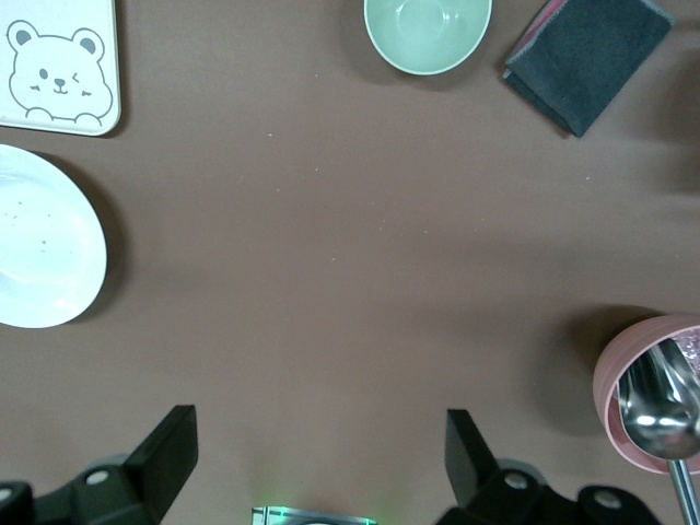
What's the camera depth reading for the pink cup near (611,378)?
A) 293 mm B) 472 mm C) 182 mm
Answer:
B
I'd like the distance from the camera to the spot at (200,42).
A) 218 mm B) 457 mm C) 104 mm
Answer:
B
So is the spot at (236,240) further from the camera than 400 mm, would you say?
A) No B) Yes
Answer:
B
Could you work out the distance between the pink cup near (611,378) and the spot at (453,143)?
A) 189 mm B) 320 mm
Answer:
B
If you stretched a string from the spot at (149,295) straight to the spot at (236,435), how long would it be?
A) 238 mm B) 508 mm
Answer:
A
